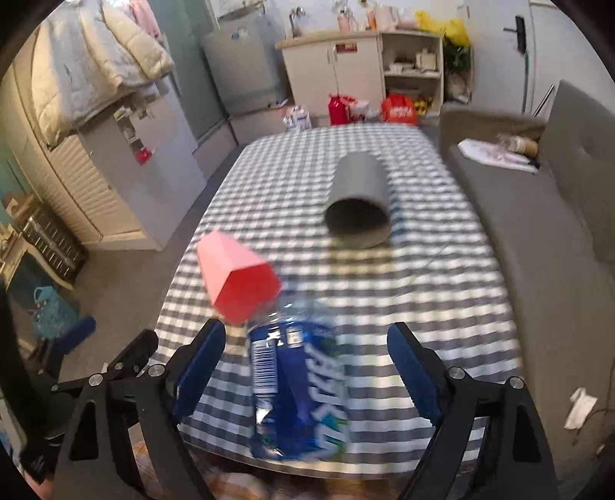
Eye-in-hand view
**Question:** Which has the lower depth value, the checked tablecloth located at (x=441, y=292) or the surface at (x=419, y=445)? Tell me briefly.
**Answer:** I'd say the surface at (x=419, y=445).

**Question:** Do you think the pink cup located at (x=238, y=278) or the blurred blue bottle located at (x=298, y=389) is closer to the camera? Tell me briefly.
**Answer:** The blurred blue bottle is in front.

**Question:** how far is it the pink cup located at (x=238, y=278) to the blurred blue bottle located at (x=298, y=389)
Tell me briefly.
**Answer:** Around 0.101 metres.

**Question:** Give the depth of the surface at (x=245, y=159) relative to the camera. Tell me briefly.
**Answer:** I'd estimate 0.455 metres.

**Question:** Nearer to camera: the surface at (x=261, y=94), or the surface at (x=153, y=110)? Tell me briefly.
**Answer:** The surface at (x=153, y=110), I think.

